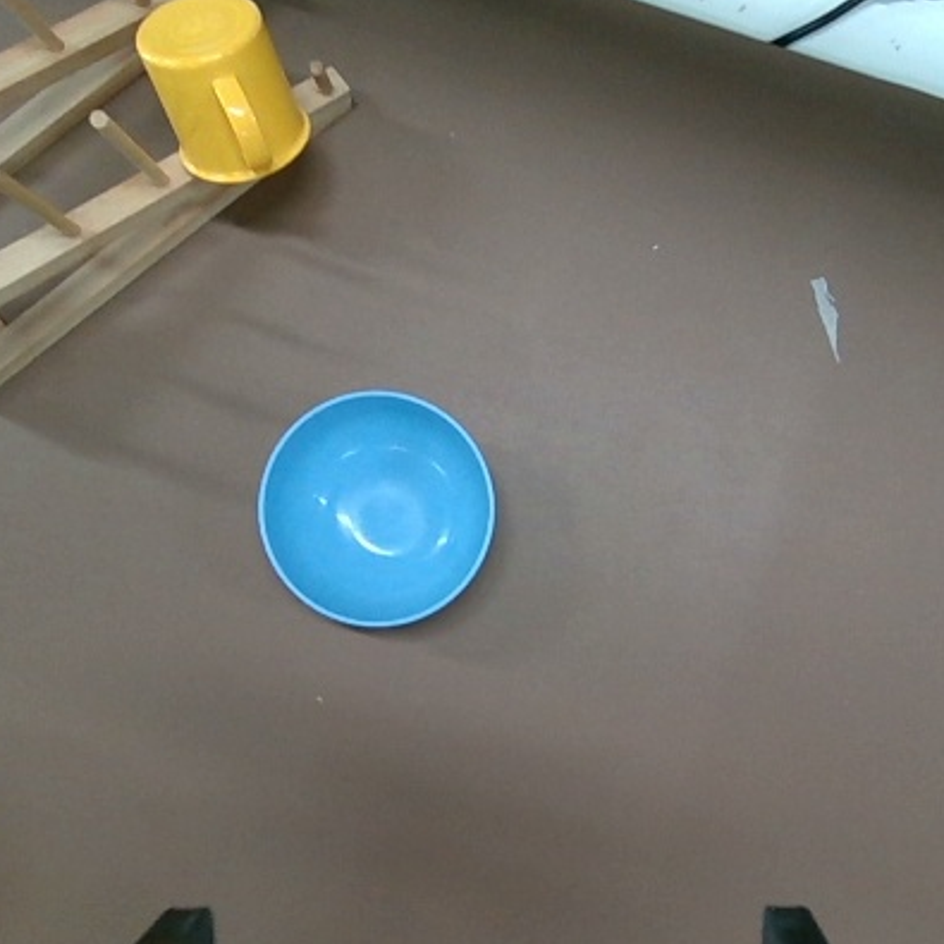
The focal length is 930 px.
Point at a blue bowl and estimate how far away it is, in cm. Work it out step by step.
Position in the image: (376, 483)
Endpoints: (259, 510), (493, 510)
Size in pixels = 493 - 259 = 234 px
Actual size: about 13.5 cm
Distance = focal length * actual size / size in pixels = 930 * 13.5 / 234 = 53.7 cm
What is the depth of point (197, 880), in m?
0.580
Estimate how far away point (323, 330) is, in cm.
57.7
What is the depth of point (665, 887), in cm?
58.1
